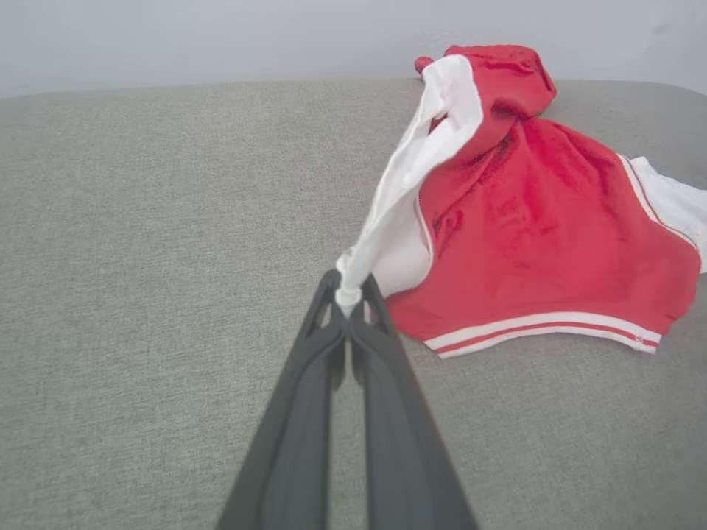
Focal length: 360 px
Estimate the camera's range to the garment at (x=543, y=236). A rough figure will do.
approx. 27 cm
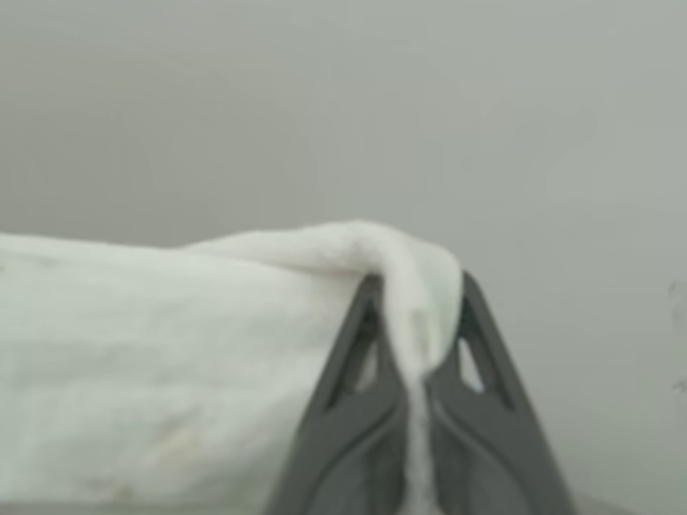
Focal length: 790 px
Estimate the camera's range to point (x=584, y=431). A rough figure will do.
approx. 72 cm
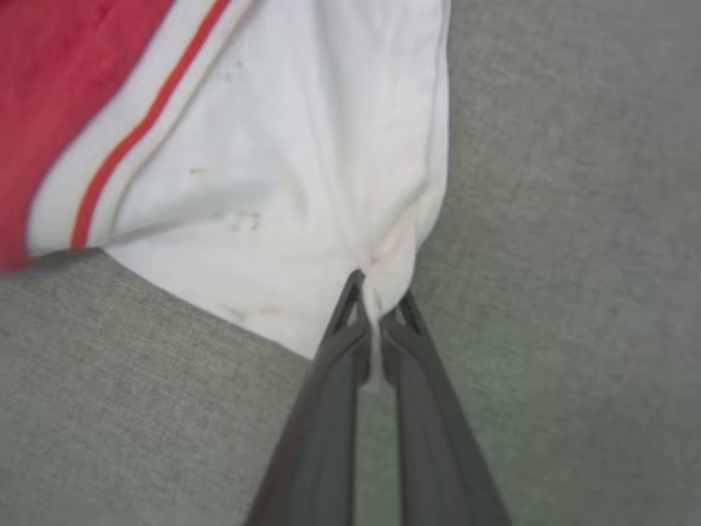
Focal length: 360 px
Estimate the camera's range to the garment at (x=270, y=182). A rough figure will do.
approx. 11 cm
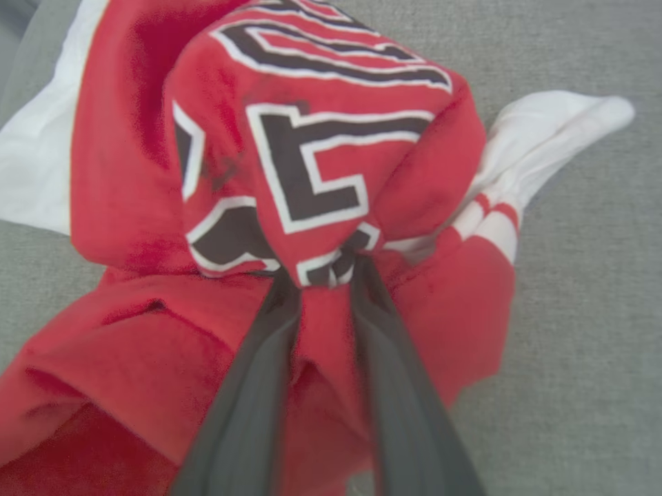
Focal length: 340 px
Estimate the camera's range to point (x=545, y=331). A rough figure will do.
approx. 12 cm
